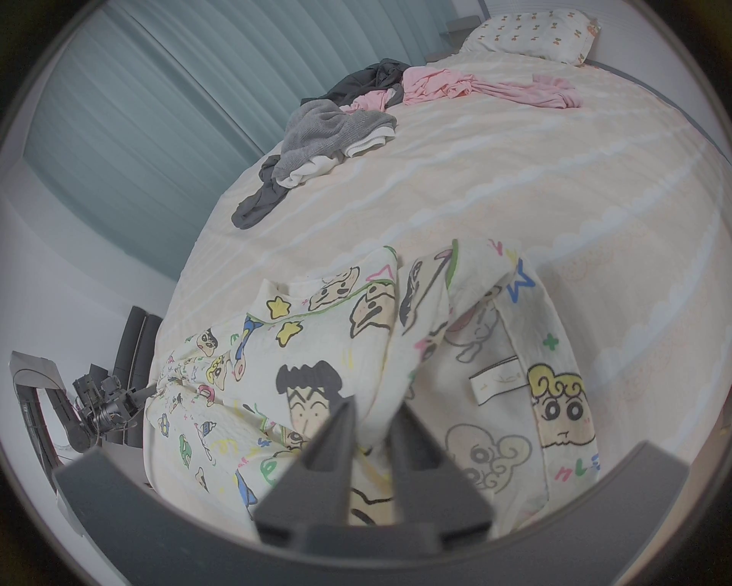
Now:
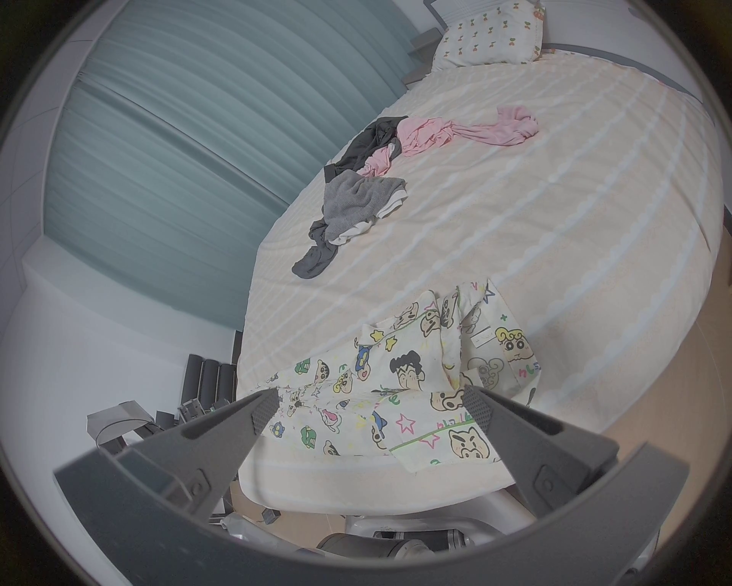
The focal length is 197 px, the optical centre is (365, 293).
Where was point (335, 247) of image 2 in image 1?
[284, 191]
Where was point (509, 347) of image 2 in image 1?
[551, 413]
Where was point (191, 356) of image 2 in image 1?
[134, 308]
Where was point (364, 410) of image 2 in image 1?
[226, 459]
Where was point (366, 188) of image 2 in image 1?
[341, 118]
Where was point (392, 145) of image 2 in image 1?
[393, 91]
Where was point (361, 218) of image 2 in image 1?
[321, 150]
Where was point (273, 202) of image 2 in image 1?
[250, 150]
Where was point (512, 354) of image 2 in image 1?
[555, 431]
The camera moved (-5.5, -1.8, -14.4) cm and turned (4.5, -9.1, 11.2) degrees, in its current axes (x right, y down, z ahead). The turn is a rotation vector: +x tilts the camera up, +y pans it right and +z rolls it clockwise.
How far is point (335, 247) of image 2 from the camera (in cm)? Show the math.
In image 1: (284, 191)
Lens distortion: too large to triangulate
Estimated depth ≈ 52.4 cm
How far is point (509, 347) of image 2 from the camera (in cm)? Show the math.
In image 1: (551, 413)
Lens distortion: too large to triangulate
Estimated depth ≈ 19.0 cm
